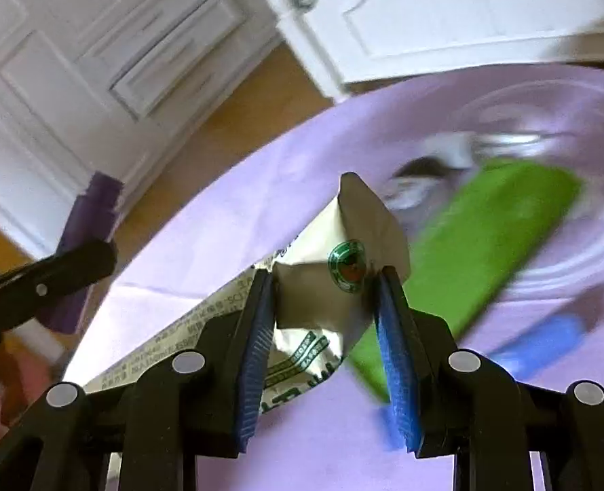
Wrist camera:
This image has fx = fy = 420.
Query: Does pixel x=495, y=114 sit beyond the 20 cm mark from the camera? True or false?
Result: true
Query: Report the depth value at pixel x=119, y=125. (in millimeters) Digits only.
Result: 2078
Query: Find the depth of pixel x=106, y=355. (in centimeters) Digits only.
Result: 33.7
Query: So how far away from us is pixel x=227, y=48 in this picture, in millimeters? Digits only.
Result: 2355
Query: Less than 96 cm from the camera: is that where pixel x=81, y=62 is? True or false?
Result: false
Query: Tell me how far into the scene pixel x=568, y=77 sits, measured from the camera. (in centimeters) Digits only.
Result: 23.9
